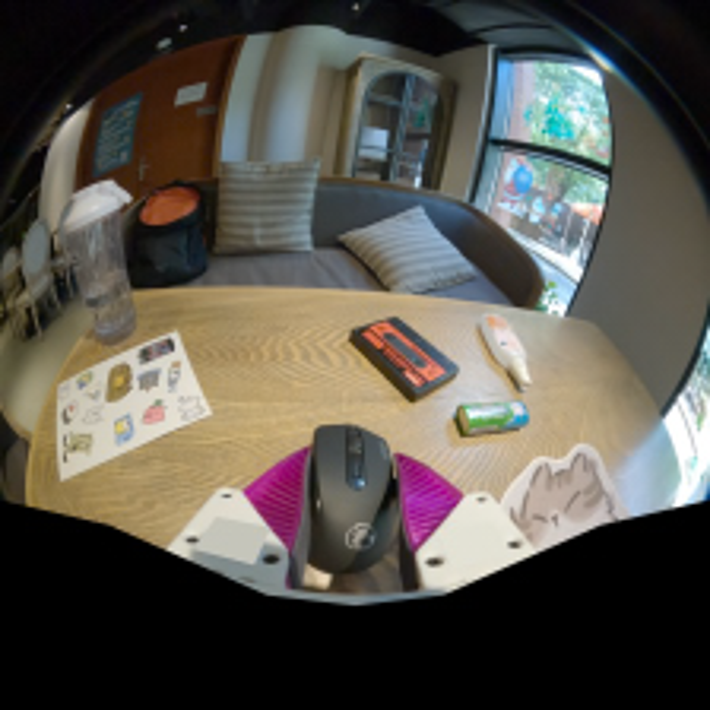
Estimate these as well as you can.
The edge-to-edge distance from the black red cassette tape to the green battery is 36mm.
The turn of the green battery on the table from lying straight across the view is 1°.
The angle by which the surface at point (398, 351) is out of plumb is 88°.
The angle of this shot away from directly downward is 50°.
